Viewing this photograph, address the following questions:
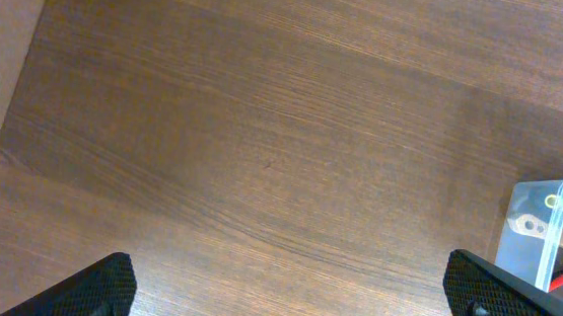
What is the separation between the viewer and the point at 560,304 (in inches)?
2.44

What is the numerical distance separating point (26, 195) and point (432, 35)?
57.0 cm

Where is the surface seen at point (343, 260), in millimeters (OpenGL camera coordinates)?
(77, -127, -407)

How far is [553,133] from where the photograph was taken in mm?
392

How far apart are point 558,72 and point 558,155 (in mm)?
105

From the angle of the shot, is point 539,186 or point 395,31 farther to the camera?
point 395,31

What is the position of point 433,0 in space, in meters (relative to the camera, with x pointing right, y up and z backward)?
(0.197, 0.204, -0.413)

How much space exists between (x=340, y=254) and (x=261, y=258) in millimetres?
99

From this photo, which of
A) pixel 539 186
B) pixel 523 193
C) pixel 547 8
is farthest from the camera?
pixel 547 8

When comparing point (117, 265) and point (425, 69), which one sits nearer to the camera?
point (117, 265)

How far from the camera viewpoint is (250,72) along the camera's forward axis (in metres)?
0.43

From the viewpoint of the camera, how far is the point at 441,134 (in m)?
0.40

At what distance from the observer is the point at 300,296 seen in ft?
1.34

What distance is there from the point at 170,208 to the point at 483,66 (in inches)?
17.21

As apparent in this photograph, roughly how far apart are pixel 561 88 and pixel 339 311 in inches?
15.46

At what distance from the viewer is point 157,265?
42.6cm

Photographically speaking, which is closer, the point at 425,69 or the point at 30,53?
the point at 425,69

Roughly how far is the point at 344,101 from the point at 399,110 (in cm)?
7.0

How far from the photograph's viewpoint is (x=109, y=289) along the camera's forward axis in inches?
3.33

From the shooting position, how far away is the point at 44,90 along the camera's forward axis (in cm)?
45.0

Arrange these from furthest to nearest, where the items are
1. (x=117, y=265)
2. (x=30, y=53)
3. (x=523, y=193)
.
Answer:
(x=30, y=53), (x=523, y=193), (x=117, y=265)

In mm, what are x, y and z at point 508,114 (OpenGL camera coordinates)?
(285, 54, -398)

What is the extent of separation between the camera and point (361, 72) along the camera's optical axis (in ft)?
1.36
